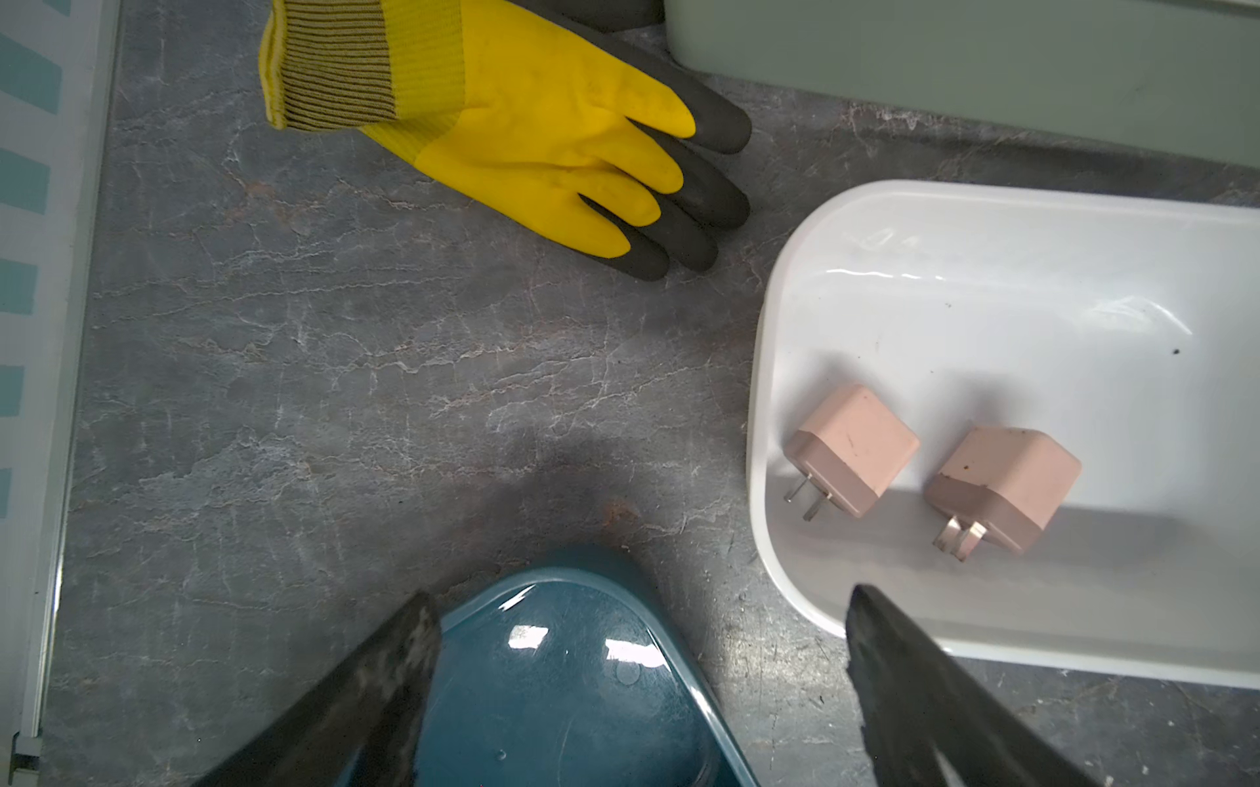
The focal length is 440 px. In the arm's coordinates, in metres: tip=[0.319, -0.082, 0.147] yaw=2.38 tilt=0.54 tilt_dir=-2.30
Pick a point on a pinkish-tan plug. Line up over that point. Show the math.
Pinkish-tan plug: pixel (1004, 482)
Where the gripper would land: (638, 505)
Error right in the picture ~ 0.153 m
Error up in the picture ~ 0.018 m
Picture right, in the arm's axes = (cos(yaw), sin(yaw)) = (cos(2.38), sin(2.38)) = (-0.724, 0.690)
Picture up, in the arm's axes = (-sin(yaw), cos(yaw)) = (-0.690, -0.724)
Move = error right * picture right + error up * picture up = 0.153 * (-0.724, 0.690) + 0.018 * (-0.690, -0.724) = (-0.123, 0.093) m
New position = tip + move = (0.319, -0.082) + (-0.123, 0.093) = (0.196, 0.011) m
Length of the move = sqrt((-0.123)**2 + 0.093**2) = 0.154 m
Lined up already (within 0.02 m)? 0.154 >= 0.02, so no
